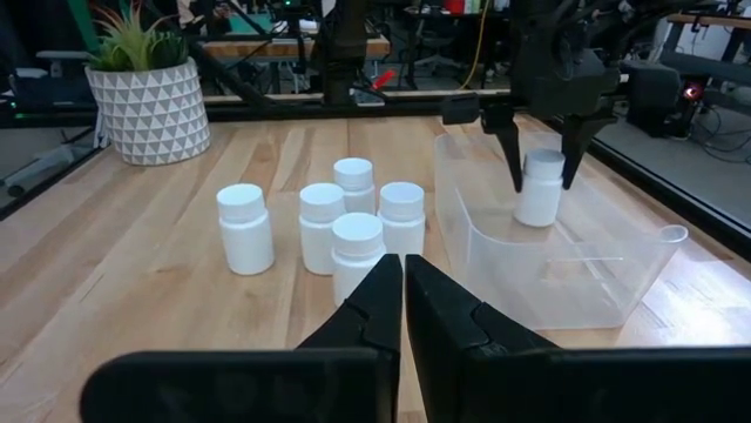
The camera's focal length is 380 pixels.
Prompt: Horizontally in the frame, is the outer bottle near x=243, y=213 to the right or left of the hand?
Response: Left

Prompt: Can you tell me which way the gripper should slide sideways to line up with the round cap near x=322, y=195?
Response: Left

